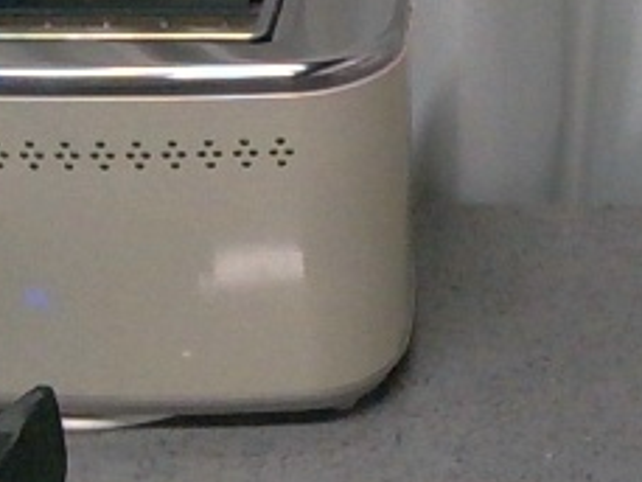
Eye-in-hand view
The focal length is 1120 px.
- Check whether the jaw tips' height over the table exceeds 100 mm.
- yes
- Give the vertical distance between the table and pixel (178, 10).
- roughly 185 mm
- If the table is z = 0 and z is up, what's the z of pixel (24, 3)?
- roughly 184 mm
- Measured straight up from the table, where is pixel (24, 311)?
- roughly 73 mm
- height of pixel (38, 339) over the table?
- roughly 57 mm
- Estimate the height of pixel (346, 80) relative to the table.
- roughly 174 mm
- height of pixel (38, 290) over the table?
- roughly 84 mm
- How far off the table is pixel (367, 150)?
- roughly 141 mm
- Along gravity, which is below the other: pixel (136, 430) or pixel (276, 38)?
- pixel (136, 430)
